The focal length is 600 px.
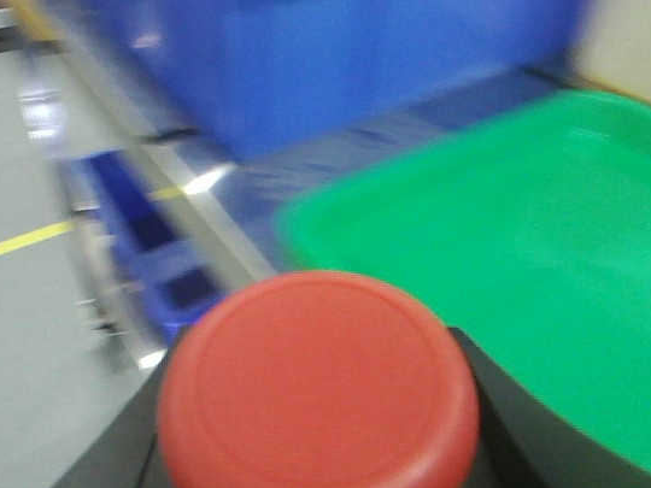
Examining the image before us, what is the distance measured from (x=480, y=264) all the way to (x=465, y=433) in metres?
0.298

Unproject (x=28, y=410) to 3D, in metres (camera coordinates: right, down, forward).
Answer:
(-0.560, 0.313, 1.147)

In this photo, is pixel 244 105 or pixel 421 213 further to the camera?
pixel 244 105

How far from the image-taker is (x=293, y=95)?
463mm

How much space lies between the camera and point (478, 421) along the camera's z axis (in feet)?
0.278

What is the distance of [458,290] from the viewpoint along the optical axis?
1.150ft

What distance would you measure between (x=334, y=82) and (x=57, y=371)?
38.66 inches

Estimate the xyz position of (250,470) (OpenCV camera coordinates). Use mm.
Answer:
(-9, 26, 72)

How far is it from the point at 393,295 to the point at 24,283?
146.5 cm

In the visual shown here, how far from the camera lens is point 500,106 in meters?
0.523

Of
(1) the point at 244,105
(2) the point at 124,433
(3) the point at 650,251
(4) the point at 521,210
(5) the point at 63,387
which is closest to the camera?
(2) the point at 124,433

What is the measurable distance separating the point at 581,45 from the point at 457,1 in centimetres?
17.9

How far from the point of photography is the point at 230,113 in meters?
0.442

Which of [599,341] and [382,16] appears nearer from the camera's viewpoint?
[599,341]

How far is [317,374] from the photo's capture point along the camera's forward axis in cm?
8.3

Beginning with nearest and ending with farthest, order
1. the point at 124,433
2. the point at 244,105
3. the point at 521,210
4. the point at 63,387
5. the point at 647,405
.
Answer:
the point at 124,433
the point at 647,405
the point at 521,210
the point at 244,105
the point at 63,387

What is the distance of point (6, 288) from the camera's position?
1.367m

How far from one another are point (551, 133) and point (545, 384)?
250 mm

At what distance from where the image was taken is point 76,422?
44.38 inches

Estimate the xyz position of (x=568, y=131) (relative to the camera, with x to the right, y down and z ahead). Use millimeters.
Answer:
(197, -91, 484)

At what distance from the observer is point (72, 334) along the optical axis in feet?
4.199

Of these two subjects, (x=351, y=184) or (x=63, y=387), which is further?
(x=63, y=387)

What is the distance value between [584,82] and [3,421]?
1125 millimetres
